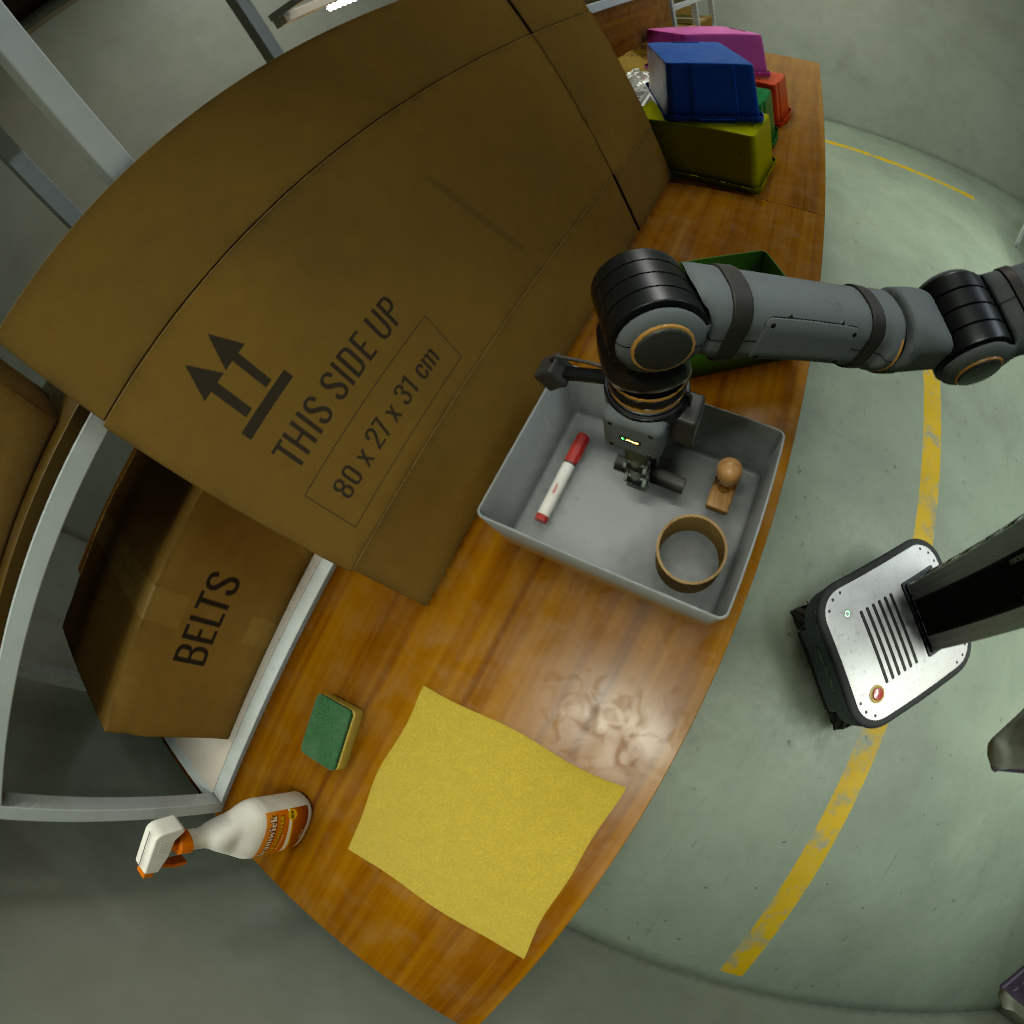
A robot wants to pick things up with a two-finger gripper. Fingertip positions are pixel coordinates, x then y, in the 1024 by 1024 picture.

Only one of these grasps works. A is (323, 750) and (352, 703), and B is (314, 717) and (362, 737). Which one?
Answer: B

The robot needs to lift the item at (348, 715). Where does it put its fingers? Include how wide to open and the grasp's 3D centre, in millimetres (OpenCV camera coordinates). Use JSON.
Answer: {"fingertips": [[327, 692], [359, 743]], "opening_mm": 90, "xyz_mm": [-235, 286, 558]}

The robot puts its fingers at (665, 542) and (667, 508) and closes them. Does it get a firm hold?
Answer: No

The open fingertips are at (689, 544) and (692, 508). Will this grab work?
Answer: Yes

